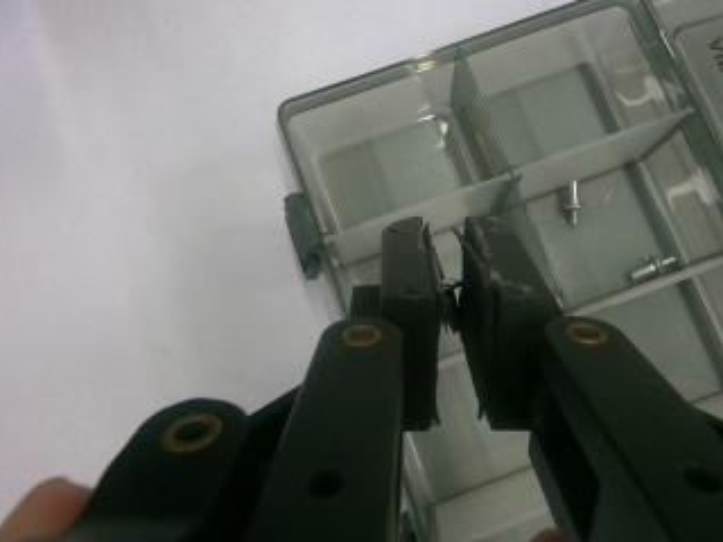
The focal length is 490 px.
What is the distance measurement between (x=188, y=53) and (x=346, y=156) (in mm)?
86

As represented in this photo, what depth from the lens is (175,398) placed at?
19.9 centimetres

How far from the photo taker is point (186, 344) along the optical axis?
20.2cm

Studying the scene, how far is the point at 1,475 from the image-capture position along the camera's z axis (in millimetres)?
205

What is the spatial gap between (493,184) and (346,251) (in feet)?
0.184

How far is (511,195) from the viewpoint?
0.519 feet

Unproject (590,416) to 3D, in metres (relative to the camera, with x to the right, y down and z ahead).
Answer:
(0.028, 0.018, 0.058)

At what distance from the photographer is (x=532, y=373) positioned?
0.080 metres

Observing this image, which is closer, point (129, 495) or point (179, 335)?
point (129, 495)

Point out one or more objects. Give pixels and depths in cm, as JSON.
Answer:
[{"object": "box", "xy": [303, 125], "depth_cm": 17.6}]

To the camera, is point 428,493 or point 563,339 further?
point 428,493

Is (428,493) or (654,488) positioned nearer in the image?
(654,488)

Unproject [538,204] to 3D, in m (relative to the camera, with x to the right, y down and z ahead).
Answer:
(0.071, -0.027, 0.190)

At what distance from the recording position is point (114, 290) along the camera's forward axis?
0.687 ft

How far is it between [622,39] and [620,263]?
0.094 meters

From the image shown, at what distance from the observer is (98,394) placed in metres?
0.204

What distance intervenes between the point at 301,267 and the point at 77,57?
0.475 feet

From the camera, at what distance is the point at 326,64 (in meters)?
0.211
